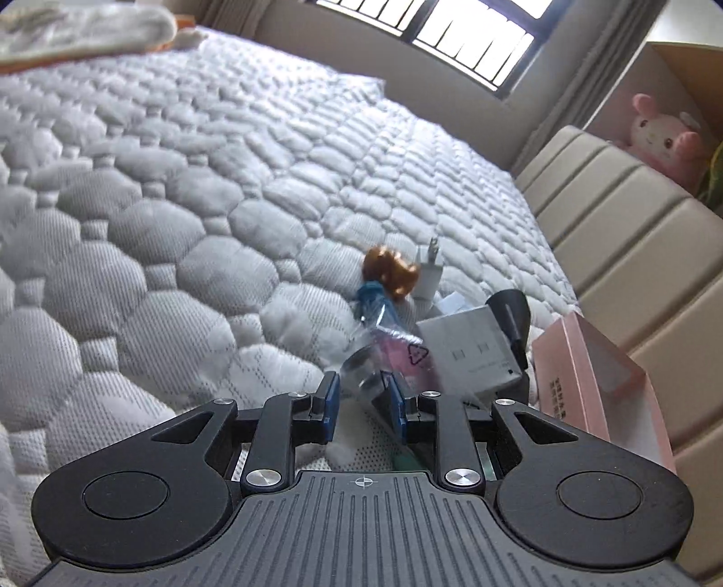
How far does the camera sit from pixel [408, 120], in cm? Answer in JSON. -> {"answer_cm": 92.1}
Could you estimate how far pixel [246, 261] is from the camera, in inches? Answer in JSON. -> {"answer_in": 9.5}
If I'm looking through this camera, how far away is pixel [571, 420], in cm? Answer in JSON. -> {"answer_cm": 24.3}
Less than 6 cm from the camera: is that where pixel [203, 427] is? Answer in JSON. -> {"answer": false}
